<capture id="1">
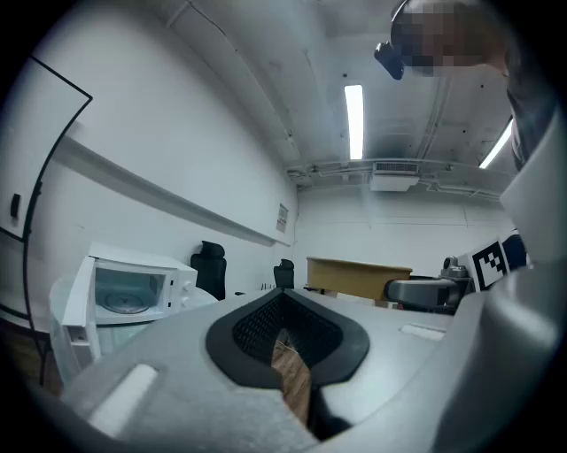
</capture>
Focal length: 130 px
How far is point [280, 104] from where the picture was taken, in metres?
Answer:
About 1.60 m from the camera.
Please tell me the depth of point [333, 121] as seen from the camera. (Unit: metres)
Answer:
1.80 m from the camera.
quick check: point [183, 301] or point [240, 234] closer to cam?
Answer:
Point [183, 301] is the nearer one.
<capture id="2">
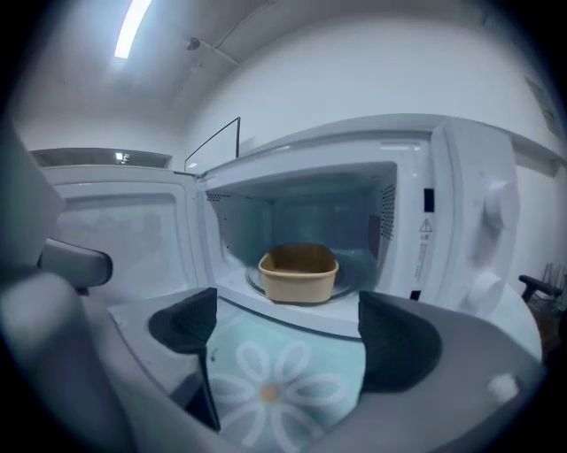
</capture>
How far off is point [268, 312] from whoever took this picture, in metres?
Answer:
0.19 m, roughly.
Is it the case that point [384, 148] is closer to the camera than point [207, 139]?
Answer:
yes
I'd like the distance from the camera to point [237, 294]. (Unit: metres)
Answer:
About 0.21 m from the camera.
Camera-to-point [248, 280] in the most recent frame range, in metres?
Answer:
I'd say 0.25 m.
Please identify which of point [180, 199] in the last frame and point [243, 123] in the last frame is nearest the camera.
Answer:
point [180, 199] in the last frame
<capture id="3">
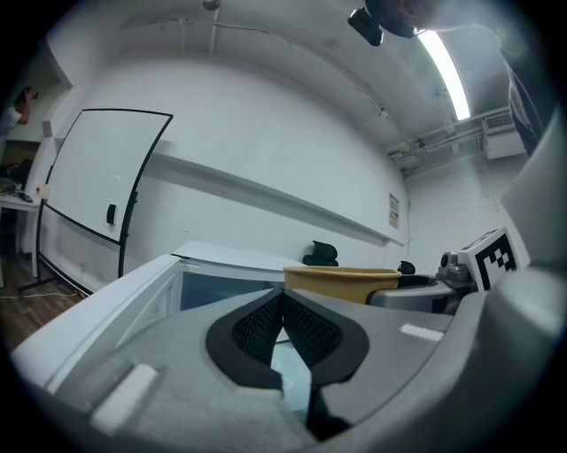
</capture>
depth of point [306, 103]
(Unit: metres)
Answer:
Estimated at 1.28 m.
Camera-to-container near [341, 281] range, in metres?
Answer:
It's about 0.15 m away.
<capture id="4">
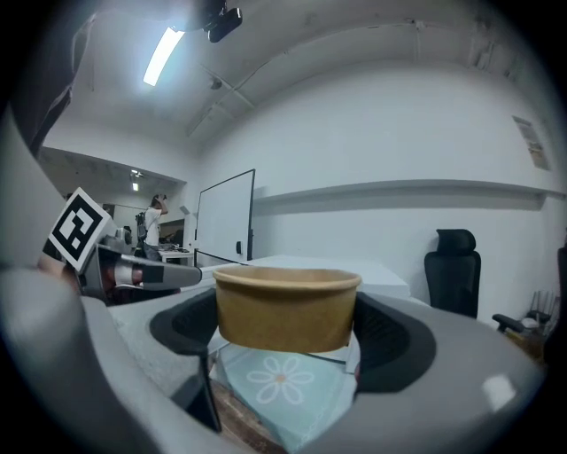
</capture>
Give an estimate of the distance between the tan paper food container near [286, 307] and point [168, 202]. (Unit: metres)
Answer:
Looks like 5.15 m.
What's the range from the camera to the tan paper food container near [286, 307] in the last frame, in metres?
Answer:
Maybe 0.06 m.
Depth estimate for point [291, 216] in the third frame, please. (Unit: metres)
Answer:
That's 1.28 m.
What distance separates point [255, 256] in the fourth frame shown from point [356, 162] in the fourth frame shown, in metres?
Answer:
My estimate is 1.39 m.
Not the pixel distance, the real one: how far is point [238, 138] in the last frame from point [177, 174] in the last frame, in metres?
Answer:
The distance is about 1.56 m.
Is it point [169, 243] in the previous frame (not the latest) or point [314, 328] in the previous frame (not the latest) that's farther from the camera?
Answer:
That would be point [169, 243] in the previous frame (not the latest).
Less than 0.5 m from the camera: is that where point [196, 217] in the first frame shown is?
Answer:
no
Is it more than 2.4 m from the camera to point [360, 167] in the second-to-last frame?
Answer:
no
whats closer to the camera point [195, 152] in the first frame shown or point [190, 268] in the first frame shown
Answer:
Point [190, 268] in the first frame shown, by the look of it.
